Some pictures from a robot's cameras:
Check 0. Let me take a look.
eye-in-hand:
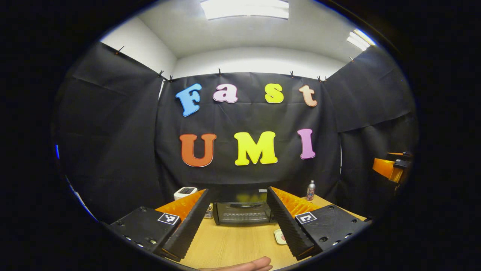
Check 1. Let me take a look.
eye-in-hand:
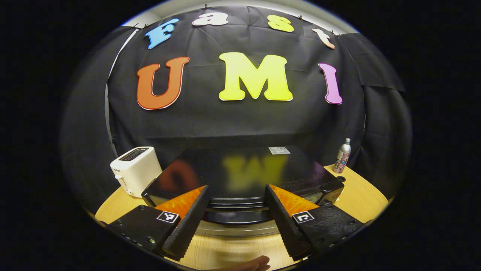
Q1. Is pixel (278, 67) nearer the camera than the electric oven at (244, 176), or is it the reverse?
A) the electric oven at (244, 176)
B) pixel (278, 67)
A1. A

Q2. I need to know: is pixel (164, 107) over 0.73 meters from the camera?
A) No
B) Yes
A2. A

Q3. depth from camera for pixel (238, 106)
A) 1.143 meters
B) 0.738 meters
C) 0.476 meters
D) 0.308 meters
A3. C

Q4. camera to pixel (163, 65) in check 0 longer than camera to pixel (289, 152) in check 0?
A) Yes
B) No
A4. A

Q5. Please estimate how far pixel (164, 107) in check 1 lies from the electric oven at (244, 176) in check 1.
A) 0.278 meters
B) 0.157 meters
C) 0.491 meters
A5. C

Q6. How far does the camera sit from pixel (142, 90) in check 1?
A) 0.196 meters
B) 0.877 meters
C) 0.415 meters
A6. C

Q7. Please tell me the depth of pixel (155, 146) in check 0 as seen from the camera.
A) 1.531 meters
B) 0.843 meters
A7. B

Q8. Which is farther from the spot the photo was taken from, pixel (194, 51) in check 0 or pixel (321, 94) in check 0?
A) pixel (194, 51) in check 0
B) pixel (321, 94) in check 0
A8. A

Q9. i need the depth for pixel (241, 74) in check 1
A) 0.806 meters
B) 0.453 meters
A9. B

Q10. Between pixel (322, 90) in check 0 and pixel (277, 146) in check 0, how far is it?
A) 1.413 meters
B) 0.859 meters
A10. B

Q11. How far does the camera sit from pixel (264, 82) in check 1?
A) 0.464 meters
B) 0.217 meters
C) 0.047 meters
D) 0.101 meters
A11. A

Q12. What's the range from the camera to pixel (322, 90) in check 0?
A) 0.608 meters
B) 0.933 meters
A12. B

